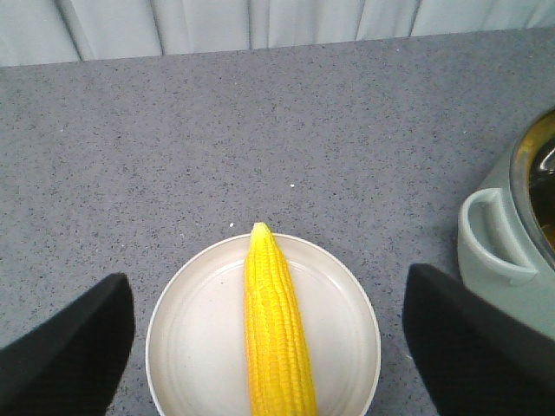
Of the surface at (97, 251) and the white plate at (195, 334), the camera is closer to the white plate at (195, 334).
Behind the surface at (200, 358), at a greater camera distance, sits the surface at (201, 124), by 172mm.
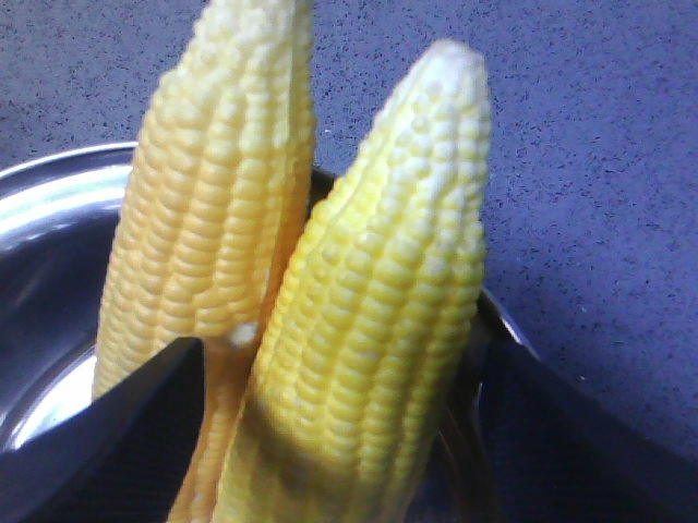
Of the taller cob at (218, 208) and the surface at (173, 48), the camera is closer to the taller cob at (218, 208).
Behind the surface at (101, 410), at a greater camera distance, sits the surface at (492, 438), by 31mm.
